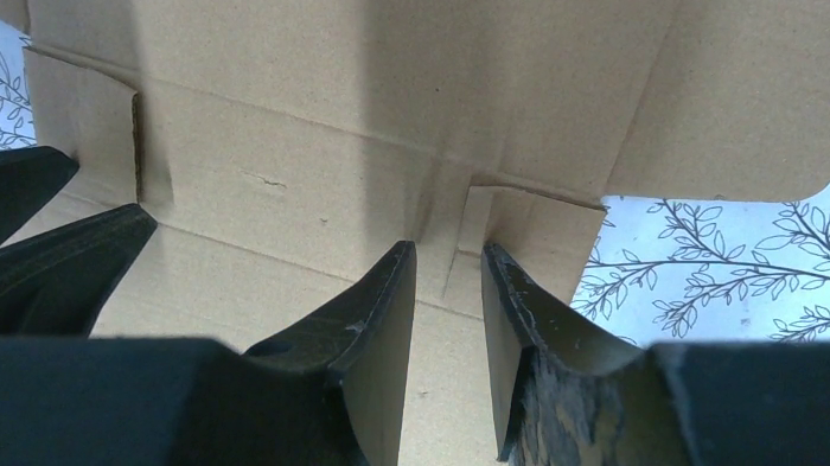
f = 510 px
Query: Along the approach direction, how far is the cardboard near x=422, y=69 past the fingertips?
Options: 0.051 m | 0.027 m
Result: 0.027 m
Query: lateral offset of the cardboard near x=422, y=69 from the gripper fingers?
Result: Left: 0.006 m
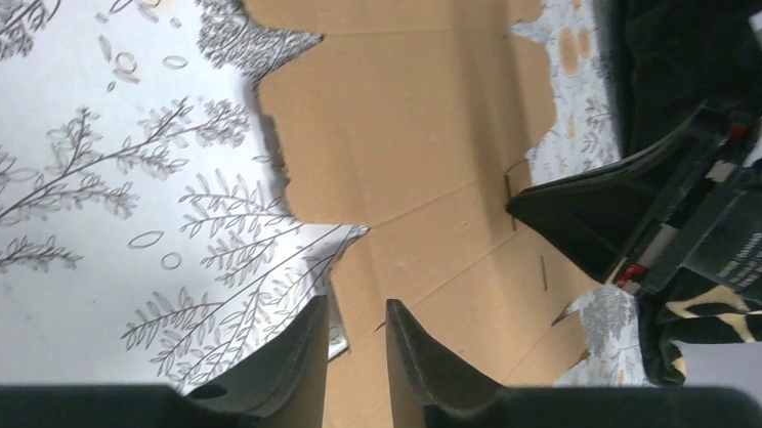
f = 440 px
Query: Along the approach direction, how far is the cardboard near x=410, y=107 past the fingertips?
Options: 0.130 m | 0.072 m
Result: 0.130 m
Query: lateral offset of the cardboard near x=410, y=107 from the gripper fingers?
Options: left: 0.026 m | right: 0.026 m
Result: right: 0.026 m
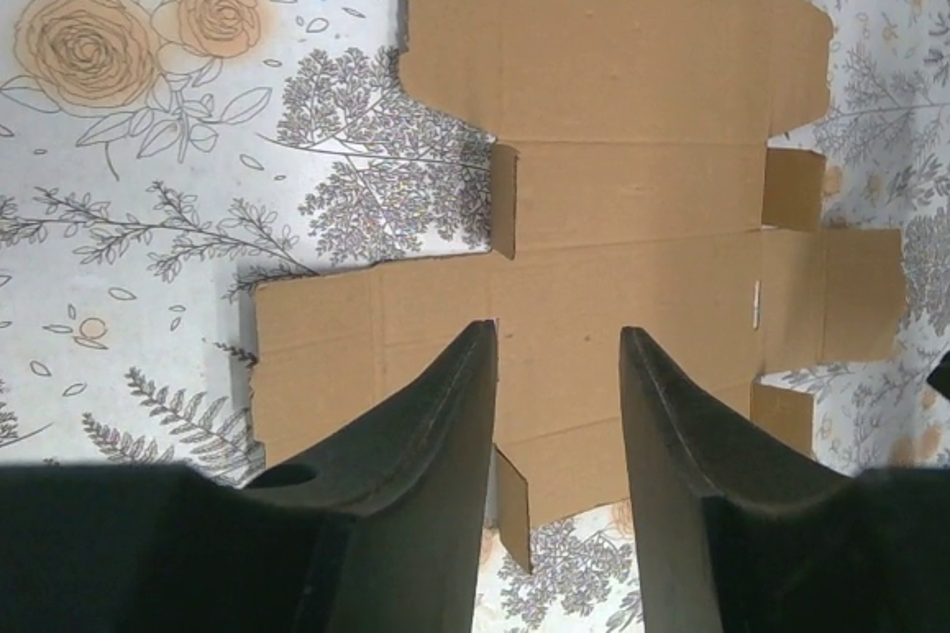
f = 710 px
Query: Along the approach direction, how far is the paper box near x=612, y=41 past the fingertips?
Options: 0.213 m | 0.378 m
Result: 0.213 m
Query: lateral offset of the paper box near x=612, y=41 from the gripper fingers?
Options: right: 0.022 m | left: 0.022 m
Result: right: 0.022 m
